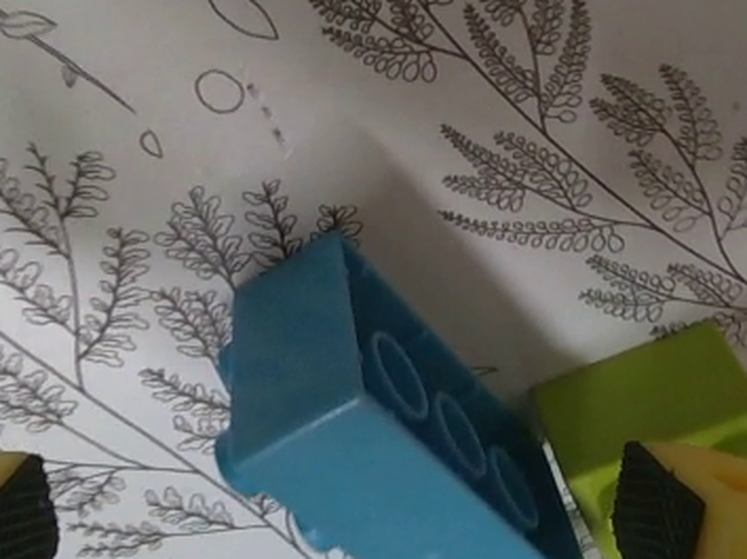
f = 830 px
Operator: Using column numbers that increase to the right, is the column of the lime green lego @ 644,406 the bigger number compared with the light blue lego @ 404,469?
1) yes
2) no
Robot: 1
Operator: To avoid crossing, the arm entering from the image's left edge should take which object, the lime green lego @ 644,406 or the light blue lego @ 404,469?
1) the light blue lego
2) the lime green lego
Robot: 1
